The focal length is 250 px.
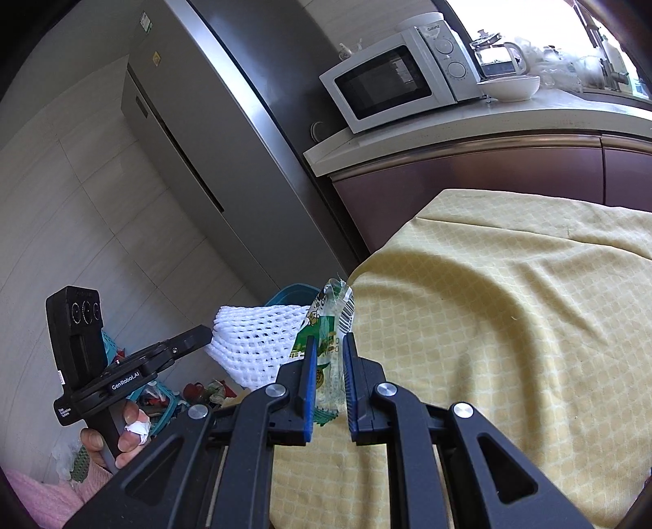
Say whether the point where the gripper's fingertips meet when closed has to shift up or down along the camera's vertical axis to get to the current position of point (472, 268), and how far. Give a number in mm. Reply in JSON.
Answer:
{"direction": "up", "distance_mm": 48}

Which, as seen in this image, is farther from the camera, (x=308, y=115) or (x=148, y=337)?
(x=148, y=337)

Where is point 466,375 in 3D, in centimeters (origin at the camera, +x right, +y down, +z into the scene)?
(9.7, 6.6, 14.8)

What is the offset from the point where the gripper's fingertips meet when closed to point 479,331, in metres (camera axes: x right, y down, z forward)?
(0.117, 0.002, 0.039)

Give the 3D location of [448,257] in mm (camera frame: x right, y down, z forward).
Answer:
(114, -23, 218)

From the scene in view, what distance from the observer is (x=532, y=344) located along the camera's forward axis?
0.125 meters

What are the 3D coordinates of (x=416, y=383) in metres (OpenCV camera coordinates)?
(0.066, 0.076, 0.167)

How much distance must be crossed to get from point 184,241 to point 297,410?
4.829ft

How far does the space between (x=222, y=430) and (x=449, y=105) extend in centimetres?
81.6

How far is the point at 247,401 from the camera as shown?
7.2 cm

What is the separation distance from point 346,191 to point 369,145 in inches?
6.91

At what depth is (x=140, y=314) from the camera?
1.102 meters

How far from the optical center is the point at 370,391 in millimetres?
79

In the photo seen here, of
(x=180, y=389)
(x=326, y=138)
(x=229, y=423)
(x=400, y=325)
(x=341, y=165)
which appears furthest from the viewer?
(x=180, y=389)

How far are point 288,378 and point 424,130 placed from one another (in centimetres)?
53.2

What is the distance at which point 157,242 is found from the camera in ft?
3.789

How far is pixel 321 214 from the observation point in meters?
0.737

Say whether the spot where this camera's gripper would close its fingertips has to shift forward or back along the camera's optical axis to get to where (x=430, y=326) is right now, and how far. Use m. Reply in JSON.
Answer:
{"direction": "forward", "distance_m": 0.070}

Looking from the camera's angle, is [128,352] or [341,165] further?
[128,352]

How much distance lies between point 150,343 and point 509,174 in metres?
1.682

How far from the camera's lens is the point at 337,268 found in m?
0.828

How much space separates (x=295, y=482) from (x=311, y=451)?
1.22 inches

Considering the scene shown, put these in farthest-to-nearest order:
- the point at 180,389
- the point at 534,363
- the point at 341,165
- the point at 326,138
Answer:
the point at 180,389 > the point at 326,138 > the point at 341,165 > the point at 534,363

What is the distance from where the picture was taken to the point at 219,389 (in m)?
1.341

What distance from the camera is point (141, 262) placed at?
1.097 m

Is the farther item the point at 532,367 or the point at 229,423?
the point at 532,367

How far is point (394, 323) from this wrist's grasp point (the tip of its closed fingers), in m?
0.110
